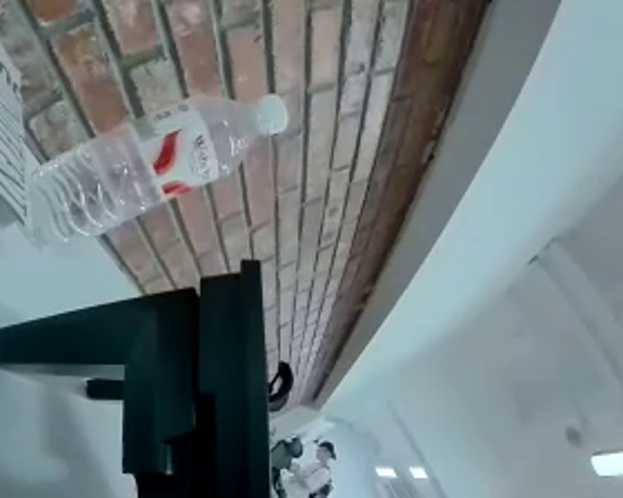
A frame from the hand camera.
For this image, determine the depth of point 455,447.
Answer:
277.9cm
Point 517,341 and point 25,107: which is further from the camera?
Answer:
point 517,341
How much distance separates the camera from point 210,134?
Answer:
25.3cm
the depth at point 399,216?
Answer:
98.8cm
